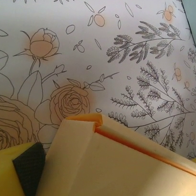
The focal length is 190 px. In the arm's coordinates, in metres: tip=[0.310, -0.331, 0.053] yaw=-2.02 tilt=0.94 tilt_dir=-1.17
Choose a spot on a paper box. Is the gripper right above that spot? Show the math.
Paper box: pixel (127, 163)
Going straight down, the gripper lands at: (127, 150)
Error right in the image ≈ -0.009 m
Error up in the image ≈ -0.004 m
Image right, in the arm's axes = (cos(yaw), sin(yaw)) = (cos(-2.02), sin(-2.02)) = (-0.434, -0.901)
Image up, in the arm's axes = (-sin(yaw), cos(yaw)) = (0.901, -0.434)
Move = error right × image right + error up × image up = -0.009 × (-0.434, -0.901) + (-0.004) × (0.901, -0.434) = (0.000, 0.010) m
Target = tip + move = (0.310, -0.331) + (0.000, 0.010) = (0.310, -0.321) m
Distance to move = √(0.000² + 0.010²) = 0.010 m
Lined up (within 0.02 m)? 0.010 < 0.02, so yes
